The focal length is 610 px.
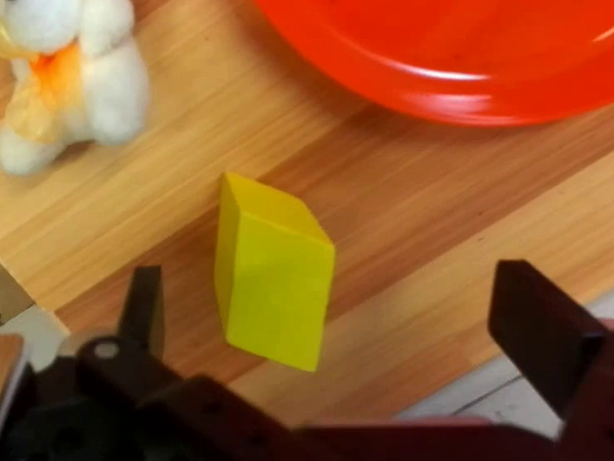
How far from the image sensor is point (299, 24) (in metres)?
0.160

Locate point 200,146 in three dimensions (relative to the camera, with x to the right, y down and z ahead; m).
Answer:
(-0.033, -0.026, 0.183)

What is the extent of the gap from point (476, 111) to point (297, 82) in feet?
0.170

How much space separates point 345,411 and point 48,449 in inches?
5.43

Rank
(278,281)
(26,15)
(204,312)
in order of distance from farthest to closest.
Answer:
(204,312) → (278,281) → (26,15)

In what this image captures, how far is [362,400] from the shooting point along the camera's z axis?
0.229 meters

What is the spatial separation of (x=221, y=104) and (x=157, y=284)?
68mm

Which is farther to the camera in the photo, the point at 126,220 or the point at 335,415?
the point at 335,415

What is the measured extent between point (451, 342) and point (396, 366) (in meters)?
0.021

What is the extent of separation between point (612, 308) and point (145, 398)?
0.194m

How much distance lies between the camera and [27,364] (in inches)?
4.03

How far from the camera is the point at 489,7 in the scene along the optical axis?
181mm

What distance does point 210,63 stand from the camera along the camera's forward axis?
0.175 m

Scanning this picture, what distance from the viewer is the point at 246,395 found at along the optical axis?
0.219m

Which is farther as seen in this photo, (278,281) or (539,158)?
(539,158)

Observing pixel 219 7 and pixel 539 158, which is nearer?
pixel 219 7

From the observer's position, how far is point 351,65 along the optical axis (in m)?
0.168

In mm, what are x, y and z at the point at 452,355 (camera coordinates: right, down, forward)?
(52, 45, 228)

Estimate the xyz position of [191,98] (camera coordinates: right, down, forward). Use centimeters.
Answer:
(-3.4, -3.9, 17.8)

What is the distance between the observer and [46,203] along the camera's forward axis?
0.591 feet

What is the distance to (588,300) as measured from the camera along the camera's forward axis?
0.230 m

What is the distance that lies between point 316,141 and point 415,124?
0.031 meters

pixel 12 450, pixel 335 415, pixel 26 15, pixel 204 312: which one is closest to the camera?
pixel 12 450
